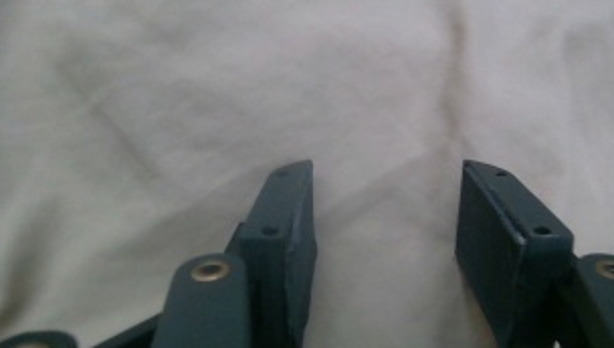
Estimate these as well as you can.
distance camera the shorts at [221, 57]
approx. 13.5 centimetres
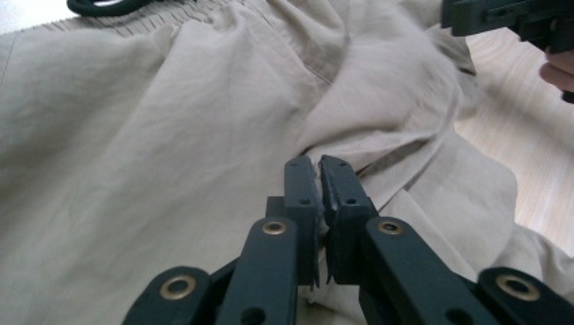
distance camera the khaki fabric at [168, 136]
approx. 12.3 centimetres
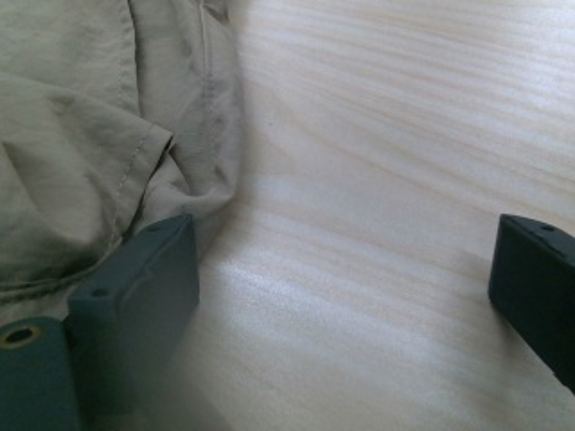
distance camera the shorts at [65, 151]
approx. 10.1 centimetres
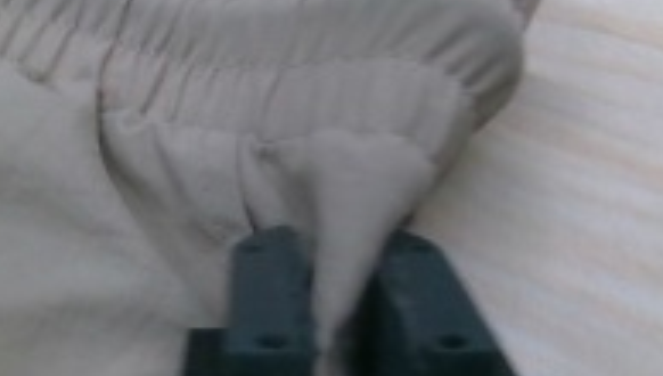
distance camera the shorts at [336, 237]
approx. 9.5 centimetres
